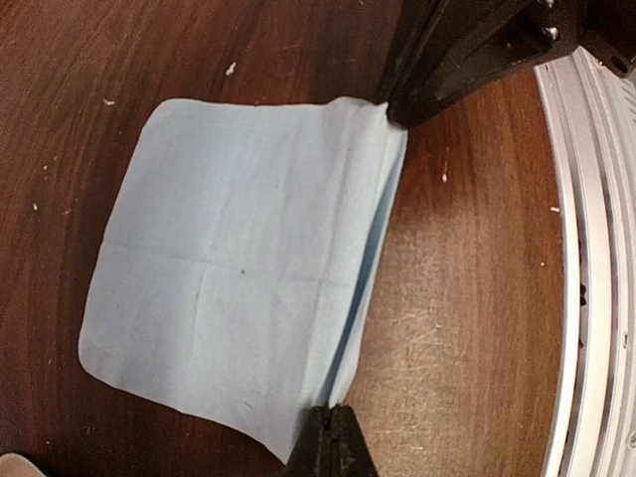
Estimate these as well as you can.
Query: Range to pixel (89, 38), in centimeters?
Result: about 14.9 centimeters
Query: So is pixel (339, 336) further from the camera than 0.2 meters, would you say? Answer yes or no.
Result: no
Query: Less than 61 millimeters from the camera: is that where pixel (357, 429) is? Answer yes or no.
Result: no
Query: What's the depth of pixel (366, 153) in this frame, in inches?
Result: about 4.1 inches
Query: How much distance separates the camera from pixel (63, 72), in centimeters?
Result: about 14.3 centimeters
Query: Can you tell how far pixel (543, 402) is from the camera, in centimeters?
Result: about 12.9 centimeters
